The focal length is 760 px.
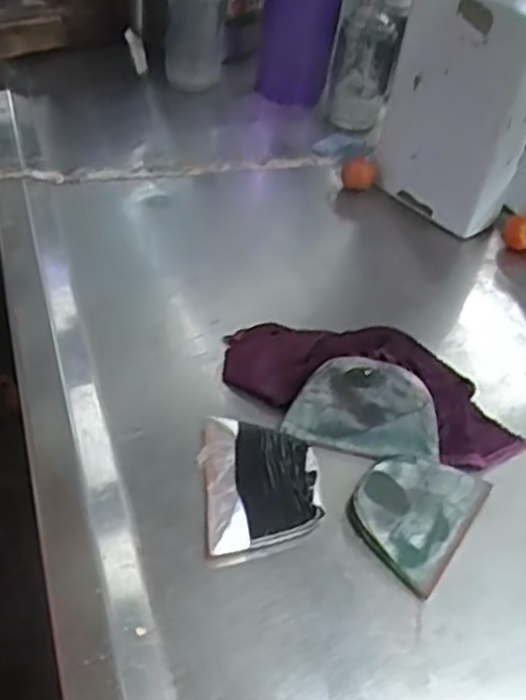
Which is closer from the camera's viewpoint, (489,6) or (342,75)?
(489,6)

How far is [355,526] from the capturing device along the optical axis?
0.39 m

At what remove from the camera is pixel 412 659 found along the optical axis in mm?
343

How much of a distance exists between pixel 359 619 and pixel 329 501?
0.06 m

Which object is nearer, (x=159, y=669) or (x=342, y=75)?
(x=159, y=669)

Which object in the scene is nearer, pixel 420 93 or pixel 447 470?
pixel 447 470

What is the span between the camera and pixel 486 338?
0.51 m

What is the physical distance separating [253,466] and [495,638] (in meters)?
0.14

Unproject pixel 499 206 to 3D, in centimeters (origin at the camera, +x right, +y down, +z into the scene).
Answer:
(19.3, -11.7, 61.6)

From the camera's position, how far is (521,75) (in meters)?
0.52

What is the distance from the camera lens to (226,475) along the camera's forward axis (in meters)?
0.40

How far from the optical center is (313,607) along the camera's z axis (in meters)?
0.36

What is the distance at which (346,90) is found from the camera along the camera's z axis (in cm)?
75.7

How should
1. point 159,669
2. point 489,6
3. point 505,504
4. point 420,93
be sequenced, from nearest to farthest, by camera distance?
1. point 159,669
2. point 505,504
3. point 489,6
4. point 420,93

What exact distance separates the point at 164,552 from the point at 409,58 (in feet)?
1.37

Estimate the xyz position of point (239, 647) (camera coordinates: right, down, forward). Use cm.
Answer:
(-1.0, 13.2, 33.5)

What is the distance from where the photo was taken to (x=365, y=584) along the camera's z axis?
36.8cm

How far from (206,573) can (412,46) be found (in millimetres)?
422

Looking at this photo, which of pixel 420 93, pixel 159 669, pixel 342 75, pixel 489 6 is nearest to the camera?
pixel 159 669

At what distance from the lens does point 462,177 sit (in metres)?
0.58

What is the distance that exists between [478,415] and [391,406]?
6.1 cm

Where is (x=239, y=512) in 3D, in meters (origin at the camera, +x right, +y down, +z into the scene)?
(-0.012, 0.082, 0.382)

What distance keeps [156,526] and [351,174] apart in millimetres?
358
